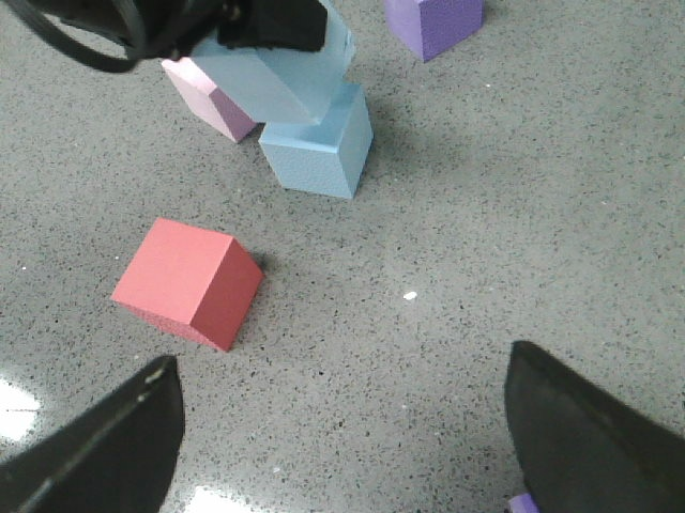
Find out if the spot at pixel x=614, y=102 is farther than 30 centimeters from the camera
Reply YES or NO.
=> YES
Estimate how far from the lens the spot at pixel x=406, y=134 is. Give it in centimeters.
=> about 42.1 centimeters
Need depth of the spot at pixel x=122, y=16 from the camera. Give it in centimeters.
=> about 20.7 centimeters
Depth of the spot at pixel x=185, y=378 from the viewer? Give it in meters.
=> about 0.361 meters
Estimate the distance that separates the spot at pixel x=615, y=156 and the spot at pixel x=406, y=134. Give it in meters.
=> about 0.151 meters
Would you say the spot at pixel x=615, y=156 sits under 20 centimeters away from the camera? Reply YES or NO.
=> NO
